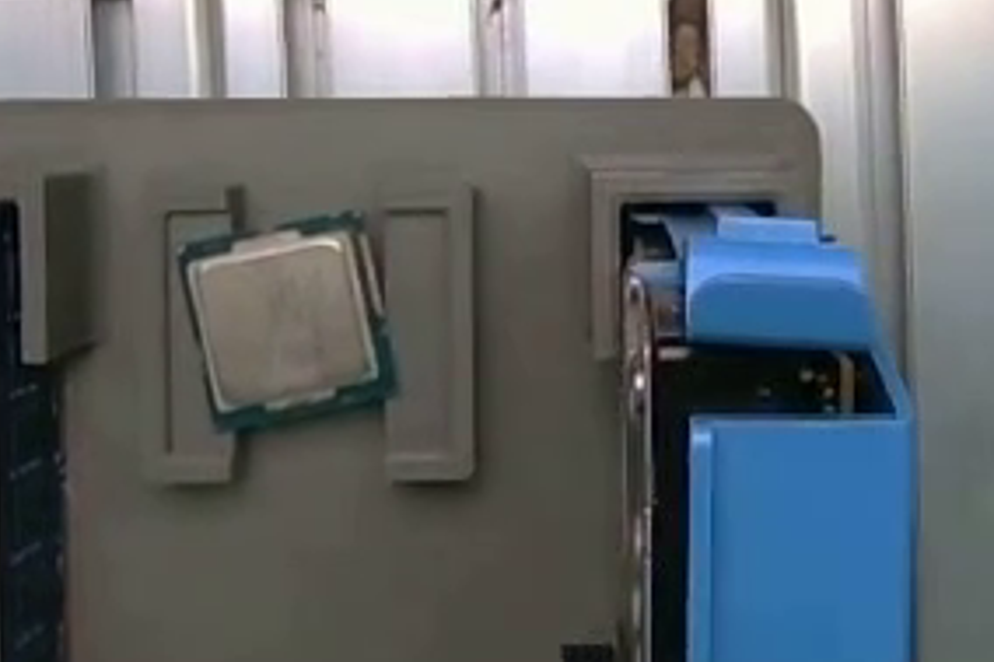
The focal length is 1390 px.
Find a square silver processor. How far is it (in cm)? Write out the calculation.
Location: (278, 302)
Edge pixels: (270, 233), (305, 401)
Size in pixels = √((305 − 270)² + (401 − 233)²) = 172 px
Physical size ≈ 3.4 cm
Distance = focal length × physical size ÷ size in pixels = 1390 × 3.4 ÷ 172 = 27.5 cm
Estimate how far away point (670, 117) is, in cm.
28.6
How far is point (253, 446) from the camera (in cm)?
28.3
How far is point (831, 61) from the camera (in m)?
0.295
